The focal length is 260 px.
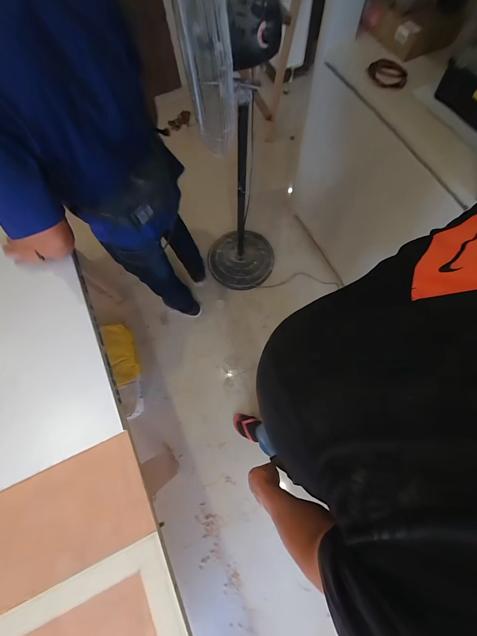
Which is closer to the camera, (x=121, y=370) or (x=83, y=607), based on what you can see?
(x=83, y=607)

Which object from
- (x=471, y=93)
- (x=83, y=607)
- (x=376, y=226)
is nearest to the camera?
(x=83, y=607)

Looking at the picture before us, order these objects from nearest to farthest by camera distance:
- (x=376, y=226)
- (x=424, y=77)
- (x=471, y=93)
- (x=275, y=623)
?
(x=471, y=93)
(x=424, y=77)
(x=275, y=623)
(x=376, y=226)

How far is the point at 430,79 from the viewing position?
2.947 ft

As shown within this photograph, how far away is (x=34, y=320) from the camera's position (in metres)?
0.759

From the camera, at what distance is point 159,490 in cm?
121.5

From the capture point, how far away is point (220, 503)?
125.9cm

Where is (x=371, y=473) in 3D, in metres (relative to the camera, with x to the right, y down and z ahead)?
(0.092, 0.108, 0.184)

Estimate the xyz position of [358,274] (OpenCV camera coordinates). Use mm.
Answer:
(770, -276, 1691)

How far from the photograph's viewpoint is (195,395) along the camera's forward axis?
143.8 cm

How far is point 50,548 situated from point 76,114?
92.7 centimetres

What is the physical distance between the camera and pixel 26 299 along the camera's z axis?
2.518 ft

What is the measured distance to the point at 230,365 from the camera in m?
1.439

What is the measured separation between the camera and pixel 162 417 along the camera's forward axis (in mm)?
1393

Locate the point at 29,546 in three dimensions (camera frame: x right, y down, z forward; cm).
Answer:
(-46.9, 51.3, 59.3)

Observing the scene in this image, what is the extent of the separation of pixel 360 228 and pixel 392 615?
1676 mm

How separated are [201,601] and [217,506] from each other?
330 mm

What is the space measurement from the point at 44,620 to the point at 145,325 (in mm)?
1136

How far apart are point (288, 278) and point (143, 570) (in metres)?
1.421

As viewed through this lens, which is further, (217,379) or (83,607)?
(217,379)

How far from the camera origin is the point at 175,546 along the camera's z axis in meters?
1.189

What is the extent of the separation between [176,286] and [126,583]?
101.7 centimetres
